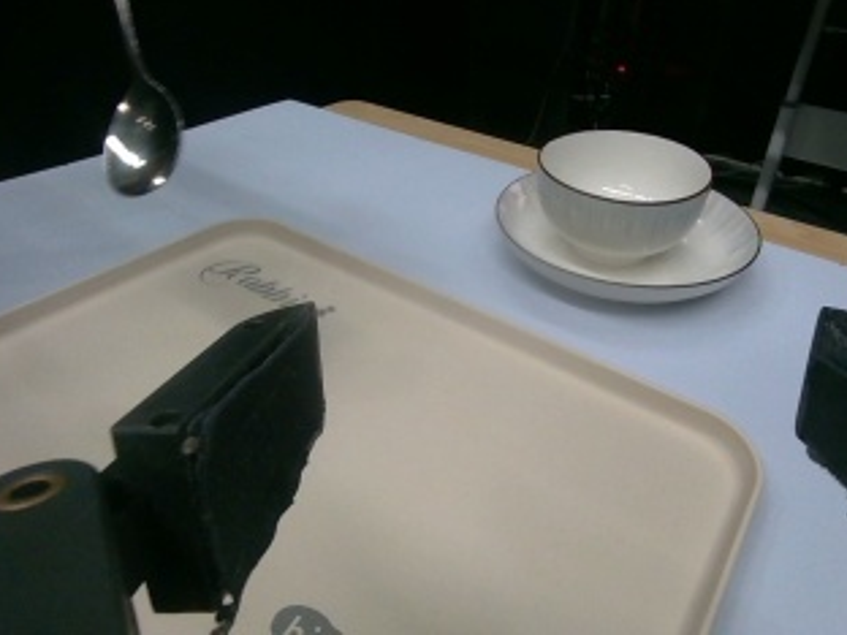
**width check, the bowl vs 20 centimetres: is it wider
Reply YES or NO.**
NO.

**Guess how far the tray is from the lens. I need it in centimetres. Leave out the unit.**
25.5

